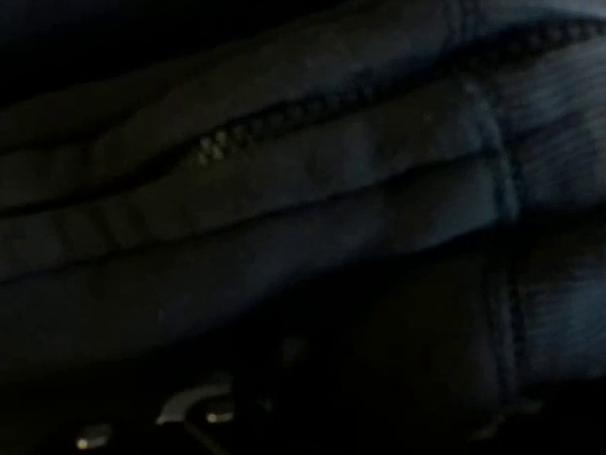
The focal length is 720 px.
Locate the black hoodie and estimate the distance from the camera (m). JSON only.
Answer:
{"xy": [184, 245], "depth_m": 0.128}

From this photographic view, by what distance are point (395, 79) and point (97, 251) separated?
61 millimetres

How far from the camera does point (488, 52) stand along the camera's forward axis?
0.423 ft

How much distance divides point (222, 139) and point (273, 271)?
0.080ft

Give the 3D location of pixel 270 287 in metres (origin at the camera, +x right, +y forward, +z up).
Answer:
(-0.006, 0.129, -0.011)

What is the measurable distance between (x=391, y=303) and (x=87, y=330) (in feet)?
0.178

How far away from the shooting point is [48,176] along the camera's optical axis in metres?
0.133

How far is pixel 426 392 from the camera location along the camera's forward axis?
12.8 cm

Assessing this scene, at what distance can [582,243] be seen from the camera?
126 millimetres

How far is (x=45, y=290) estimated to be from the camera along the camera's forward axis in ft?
0.427

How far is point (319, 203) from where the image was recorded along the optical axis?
0.416 ft

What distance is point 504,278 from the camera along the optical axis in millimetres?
127

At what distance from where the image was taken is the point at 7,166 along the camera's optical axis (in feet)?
0.437

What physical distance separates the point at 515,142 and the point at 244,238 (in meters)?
0.050

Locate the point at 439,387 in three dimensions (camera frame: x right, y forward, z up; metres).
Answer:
(0.025, 0.127, -0.029)
